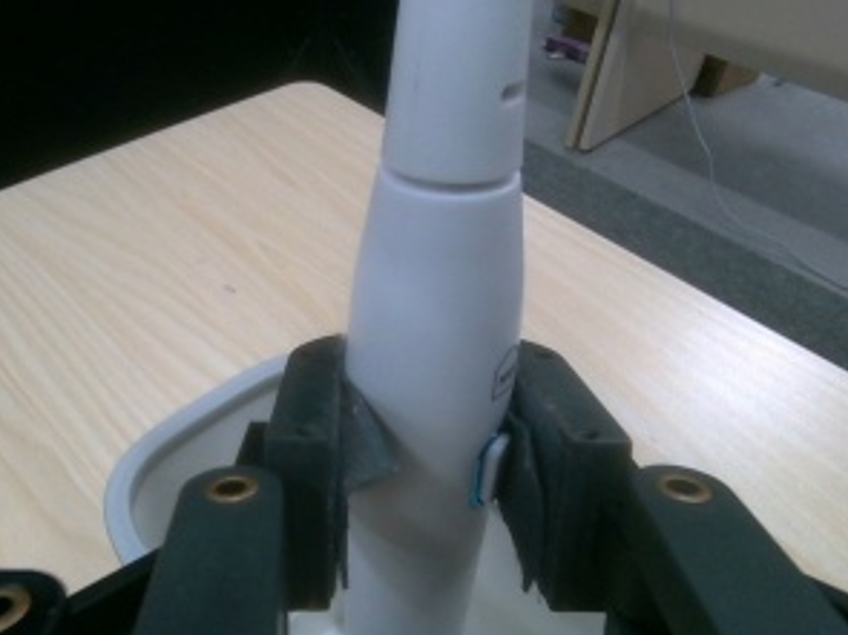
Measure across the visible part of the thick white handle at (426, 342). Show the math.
True size ~ 2.3 cm
Opposite edges: (350, 335), (516, 352)
Size in pixels = sqrt((516 - 350)**2 + (352 - 335)**2) = 167 px
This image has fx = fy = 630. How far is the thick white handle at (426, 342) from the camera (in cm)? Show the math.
Depth = focal length * true size / size in pixels = 630 * 2.3 / 167 = 8.7 cm
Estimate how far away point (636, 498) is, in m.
0.069
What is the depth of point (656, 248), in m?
1.404
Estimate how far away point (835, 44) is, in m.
1.153
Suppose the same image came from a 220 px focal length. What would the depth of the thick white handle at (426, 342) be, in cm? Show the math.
Depth = focal length * true size / size in pixels = 220 * 2.3 / 167 = 3.0 cm
